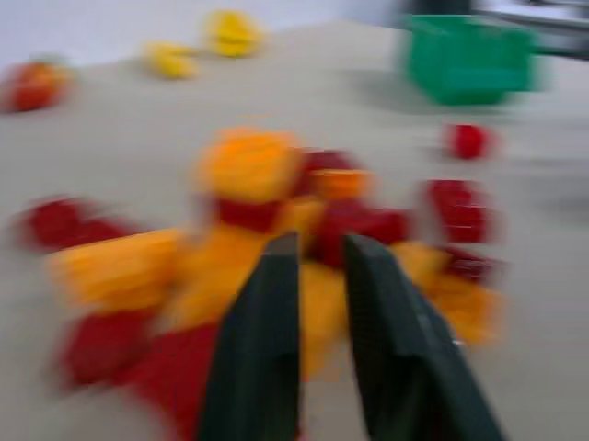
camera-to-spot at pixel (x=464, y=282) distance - 177 millimetres.
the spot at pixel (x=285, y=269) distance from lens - 75 millimetres.
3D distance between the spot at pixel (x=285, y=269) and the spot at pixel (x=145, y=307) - 128 millimetres.
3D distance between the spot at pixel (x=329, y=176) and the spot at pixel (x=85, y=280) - 151 millimetres.
